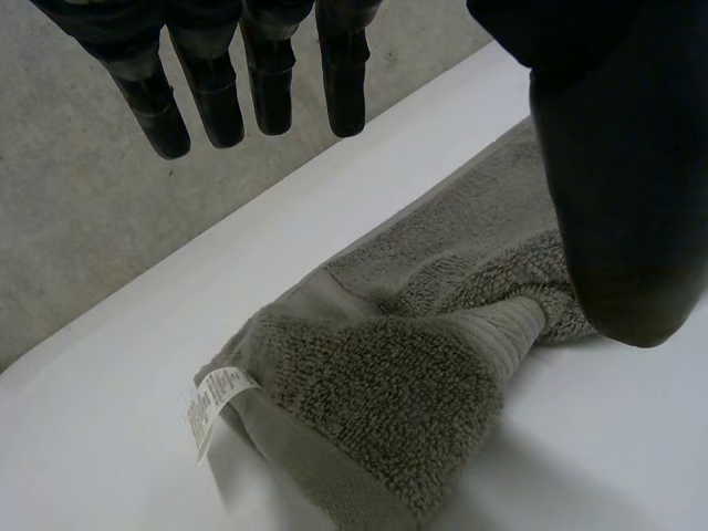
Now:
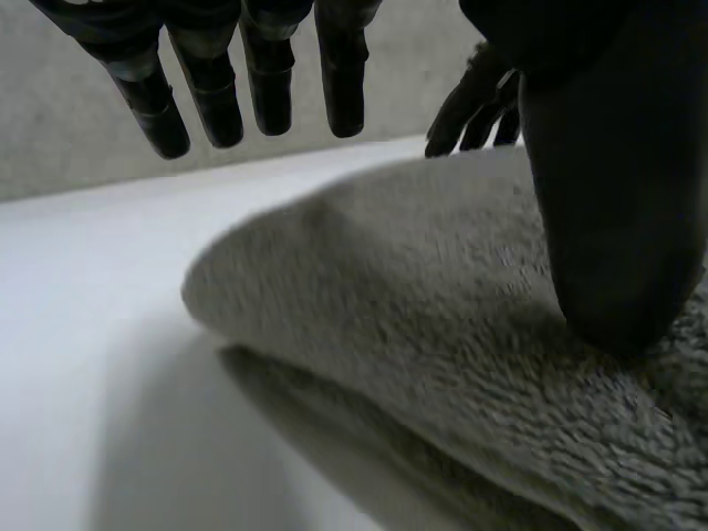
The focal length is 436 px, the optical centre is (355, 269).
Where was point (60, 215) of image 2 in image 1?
[230, 242]
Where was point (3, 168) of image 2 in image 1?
[162, 225]
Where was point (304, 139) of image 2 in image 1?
[379, 99]
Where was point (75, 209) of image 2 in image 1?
[236, 234]
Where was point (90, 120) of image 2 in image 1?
[207, 156]
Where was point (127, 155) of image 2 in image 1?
[245, 175]
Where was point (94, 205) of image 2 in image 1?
[248, 224]
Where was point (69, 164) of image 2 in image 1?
[205, 201]
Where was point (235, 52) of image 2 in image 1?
[297, 45]
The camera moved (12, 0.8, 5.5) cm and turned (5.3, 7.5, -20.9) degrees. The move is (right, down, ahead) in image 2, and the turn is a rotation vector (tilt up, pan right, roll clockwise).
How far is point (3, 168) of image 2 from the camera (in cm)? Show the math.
In image 1: (162, 225)
Lens distortion: small
Corrected for the turn = (162, 225) rotated by (-5.3, -7.5, 20.9) degrees = (117, 183)
Disparity in x = 117 - 3 = 114 px
Pixels from centre = 117 - 355 = -238 px
Depth = (focal length · move right - pixels from centre · move ahead) / disparity = (436 · 12 - (-238) · 5.5) / 114 = (5232 - (-1309)) / 114 = 6541 / 114 = 57.4 cm
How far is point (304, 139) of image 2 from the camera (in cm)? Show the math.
In image 1: (379, 99)
Lens distortion: small
Corrected for the turn = (379, 99) rotated by (-5.3, -7.5, 20.9) degrees = (373, 153)
Disparity in x = 373 - 304 = 69 px
Pixels from centre = 373 - 355 = 18 px
Depth = (focal length · move right - pixels from centre · move ahead) / disparity = (436 · 12 - 18 · 5.5) / 69 = (5232 - 99) / 69 = 5133 / 69 = 74.4 cm
